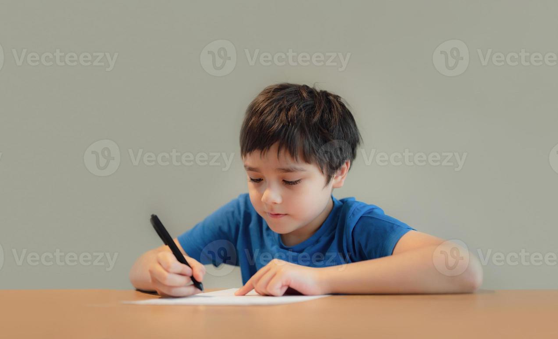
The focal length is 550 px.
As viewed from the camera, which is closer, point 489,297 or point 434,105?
point 489,297

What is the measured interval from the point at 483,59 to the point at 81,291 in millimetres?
1252

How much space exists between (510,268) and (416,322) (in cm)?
124

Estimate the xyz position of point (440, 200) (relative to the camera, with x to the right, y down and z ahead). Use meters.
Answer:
(0.48, 0.09, 1.64)

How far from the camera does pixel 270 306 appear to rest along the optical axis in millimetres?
745

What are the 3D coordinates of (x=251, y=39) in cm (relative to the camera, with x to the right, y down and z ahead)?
(-8, -39, 166)

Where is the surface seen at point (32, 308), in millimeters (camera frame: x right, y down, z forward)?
(-349, 197, 782)

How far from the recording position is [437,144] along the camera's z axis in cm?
163

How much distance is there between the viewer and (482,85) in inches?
63.5

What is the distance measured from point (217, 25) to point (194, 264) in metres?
0.93

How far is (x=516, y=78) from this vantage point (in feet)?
5.25

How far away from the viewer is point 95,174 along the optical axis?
1663 millimetres

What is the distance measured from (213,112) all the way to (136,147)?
0.83 feet

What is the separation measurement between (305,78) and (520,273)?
0.89 m

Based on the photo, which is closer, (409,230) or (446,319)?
(446,319)

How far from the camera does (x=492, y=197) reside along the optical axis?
162 cm

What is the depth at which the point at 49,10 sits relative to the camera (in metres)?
1.67

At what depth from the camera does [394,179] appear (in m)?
1.66

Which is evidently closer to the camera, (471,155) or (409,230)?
(409,230)

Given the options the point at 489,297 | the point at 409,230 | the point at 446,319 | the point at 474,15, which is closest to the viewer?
the point at 446,319

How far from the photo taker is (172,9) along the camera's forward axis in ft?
5.46

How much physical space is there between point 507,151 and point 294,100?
76 cm

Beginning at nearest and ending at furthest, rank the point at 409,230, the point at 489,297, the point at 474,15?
the point at 489,297
the point at 409,230
the point at 474,15
